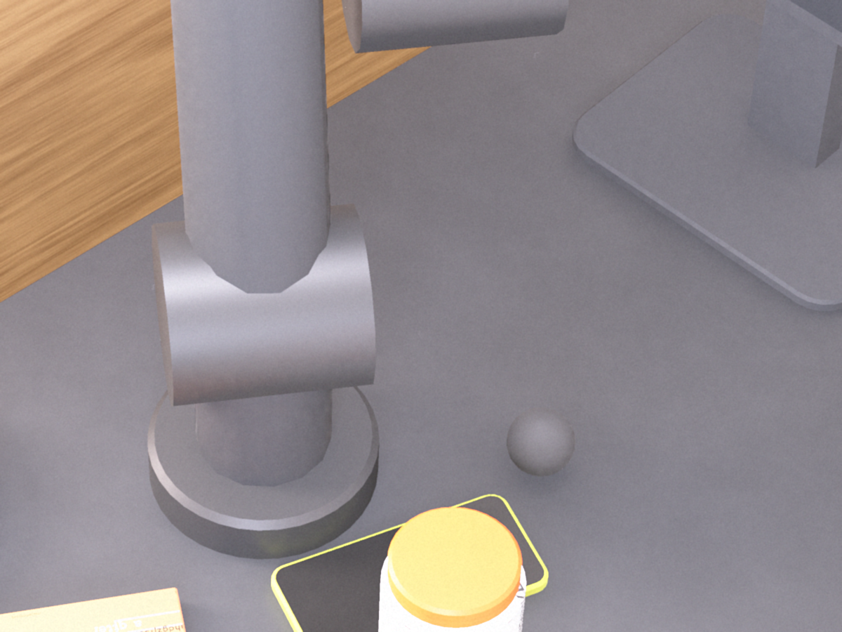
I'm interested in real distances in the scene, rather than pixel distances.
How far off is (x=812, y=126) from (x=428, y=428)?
0.322 metres

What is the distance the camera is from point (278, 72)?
1.608 m

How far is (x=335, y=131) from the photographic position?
2.019 meters

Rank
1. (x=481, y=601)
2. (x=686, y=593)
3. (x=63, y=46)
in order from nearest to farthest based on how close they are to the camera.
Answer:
(x=481, y=601) → (x=686, y=593) → (x=63, y=46)

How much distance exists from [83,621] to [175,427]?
131 mm

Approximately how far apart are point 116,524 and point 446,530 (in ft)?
0.819

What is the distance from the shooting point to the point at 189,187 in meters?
1.663

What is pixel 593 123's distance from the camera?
6.616ft

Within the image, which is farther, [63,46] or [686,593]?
[63,46]

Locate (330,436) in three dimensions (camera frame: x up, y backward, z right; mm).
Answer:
(-69, -1808, -51)

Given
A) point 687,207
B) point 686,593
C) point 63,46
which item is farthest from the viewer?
point 63,46

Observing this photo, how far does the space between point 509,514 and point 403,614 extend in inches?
7.76

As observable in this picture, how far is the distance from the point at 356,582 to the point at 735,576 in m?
0.216

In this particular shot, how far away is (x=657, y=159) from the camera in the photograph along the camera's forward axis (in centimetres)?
199.8

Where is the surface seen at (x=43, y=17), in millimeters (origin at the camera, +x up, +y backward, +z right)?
(206, -2198, -262)

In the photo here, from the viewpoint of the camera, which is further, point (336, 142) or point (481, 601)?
point (336, 142)

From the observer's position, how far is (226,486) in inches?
70.31

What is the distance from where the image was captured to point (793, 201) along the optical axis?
1978 mm

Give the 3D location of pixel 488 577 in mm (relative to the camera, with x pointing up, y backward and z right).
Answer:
(-134, -1625, 34)

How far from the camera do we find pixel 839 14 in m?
1.883

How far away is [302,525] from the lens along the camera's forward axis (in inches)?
69.90

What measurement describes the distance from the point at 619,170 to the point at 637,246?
0.056 meters

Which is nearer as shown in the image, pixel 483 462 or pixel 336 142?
pixel 483 462
